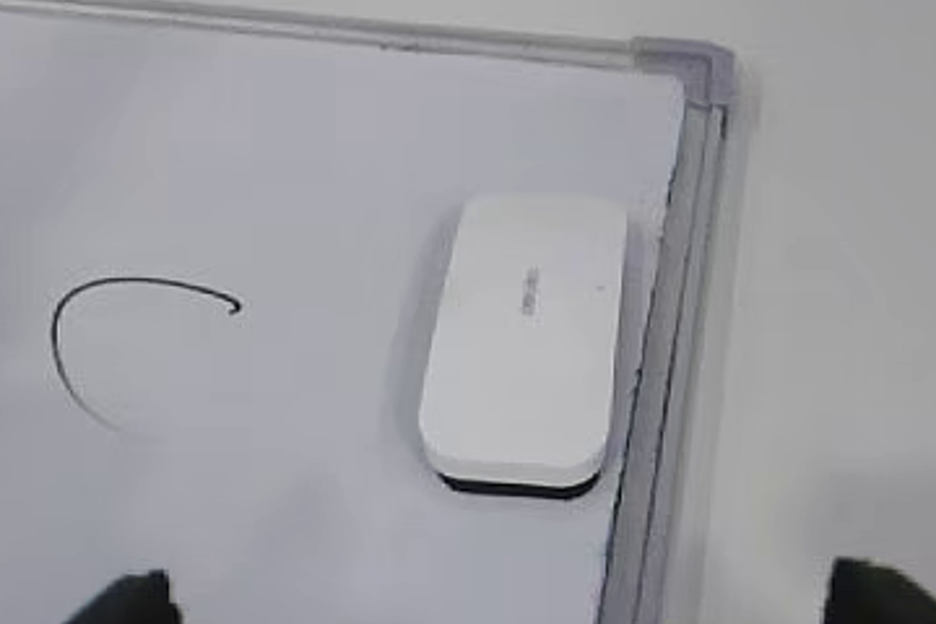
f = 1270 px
### Does the white eraser at (521, 367) measure wider than 130 mm across? Reply YES or NO.
NO

### Now determine: the white eraser at (521, 367) or the thin black curve at (105, 282), which is farther from the camera?
Looking at the white eraser at (521, 367) and the thin black curve at (105, 282), the one further back is the thin black curve.

### Measure the thin black curve at (105, 282) to the white eraser at (521, 367), straight line.
distance from the thin black curve at (105, 282) to the white eraser at (521, 367) is roughly 179 mm

